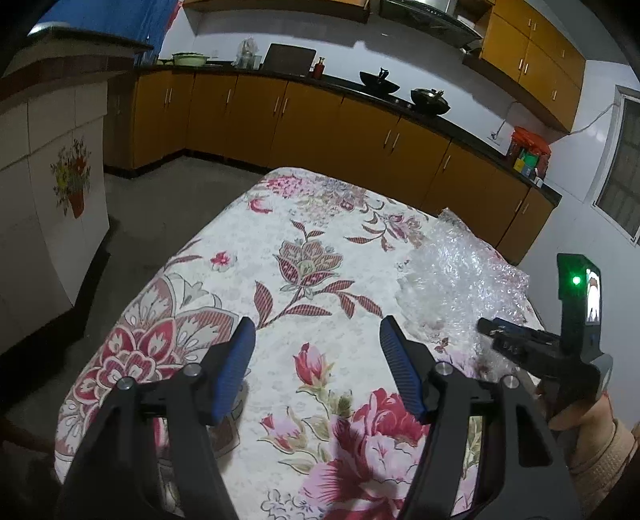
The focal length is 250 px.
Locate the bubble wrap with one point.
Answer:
(460, 280)

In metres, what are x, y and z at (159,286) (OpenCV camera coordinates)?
(-0.131, 0.021, 0.172)

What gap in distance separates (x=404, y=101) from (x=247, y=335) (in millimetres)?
2001

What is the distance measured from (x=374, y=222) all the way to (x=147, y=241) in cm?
99.1

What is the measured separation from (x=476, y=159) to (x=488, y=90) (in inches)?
36.04

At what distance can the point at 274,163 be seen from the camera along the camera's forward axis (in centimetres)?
161.4

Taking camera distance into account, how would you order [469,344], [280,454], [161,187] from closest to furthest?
[280,454] < [469,344] < [161,187]

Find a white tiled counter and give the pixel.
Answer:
(48, 192)

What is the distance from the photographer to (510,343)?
0.15 m

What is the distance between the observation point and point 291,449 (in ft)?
0.38

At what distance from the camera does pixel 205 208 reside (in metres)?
1.20

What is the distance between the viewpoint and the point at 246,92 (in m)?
1.33

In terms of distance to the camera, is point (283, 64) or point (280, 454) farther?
point (283, 64)

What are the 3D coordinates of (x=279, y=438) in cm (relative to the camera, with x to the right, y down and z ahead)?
(-2.3, 10.6, 11.8)

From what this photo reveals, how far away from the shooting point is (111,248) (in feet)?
2.59

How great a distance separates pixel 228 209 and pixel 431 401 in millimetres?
306

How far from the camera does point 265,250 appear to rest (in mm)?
254

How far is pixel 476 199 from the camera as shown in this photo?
4.884 ft
